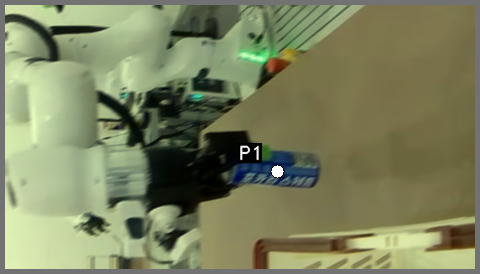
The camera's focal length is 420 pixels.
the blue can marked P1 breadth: 5.1 centimetres
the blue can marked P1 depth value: 56.0 centimetres
